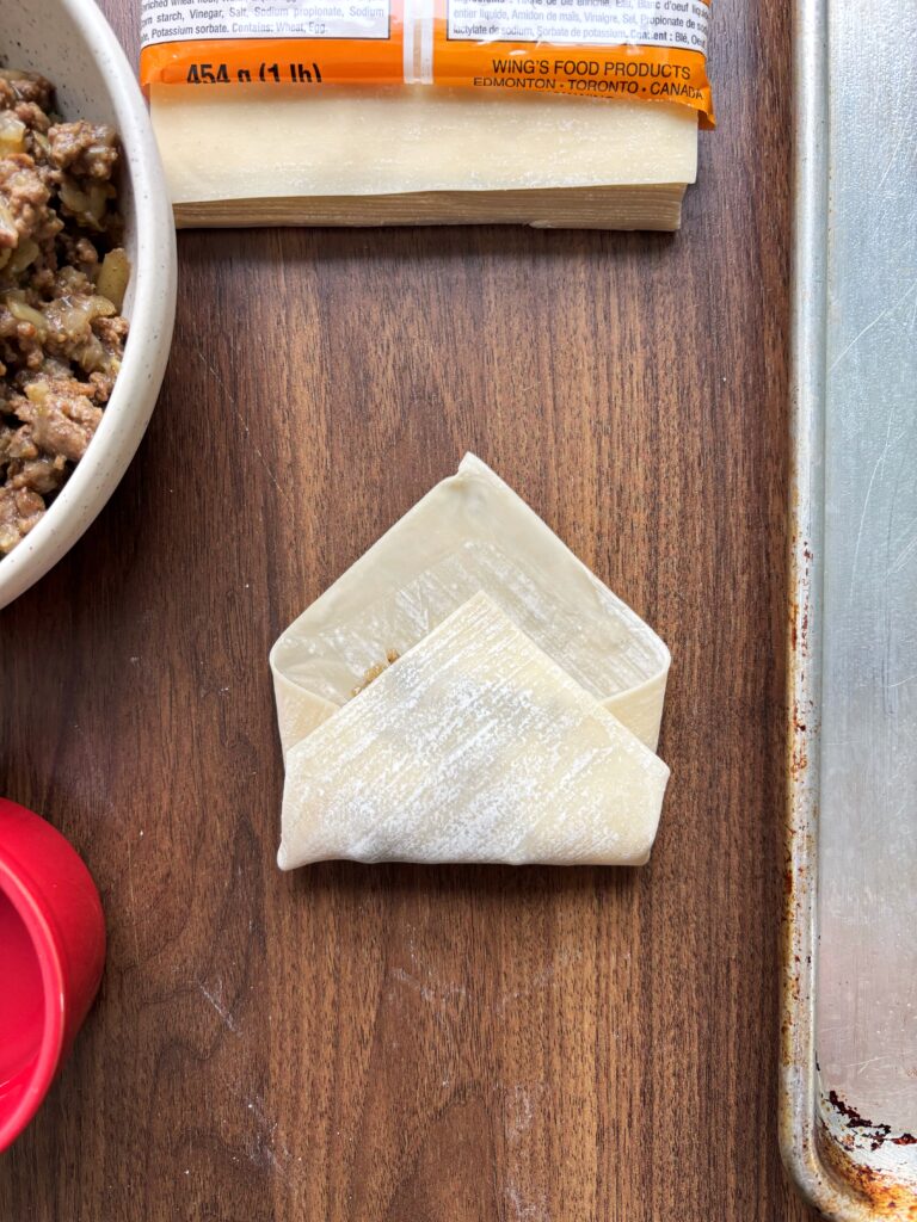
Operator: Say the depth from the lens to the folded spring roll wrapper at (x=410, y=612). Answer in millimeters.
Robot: Estimated at 510mm.
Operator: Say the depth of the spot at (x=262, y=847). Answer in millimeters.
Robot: Estimated at 513mm.
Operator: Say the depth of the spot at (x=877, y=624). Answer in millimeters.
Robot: Estimated at 503mm.
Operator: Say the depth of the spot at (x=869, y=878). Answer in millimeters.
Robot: Estimated at 502mm.
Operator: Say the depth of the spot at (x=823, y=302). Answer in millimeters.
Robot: Estimated at 497mm.
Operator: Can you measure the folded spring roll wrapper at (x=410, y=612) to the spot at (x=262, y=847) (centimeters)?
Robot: Close to 9cm.
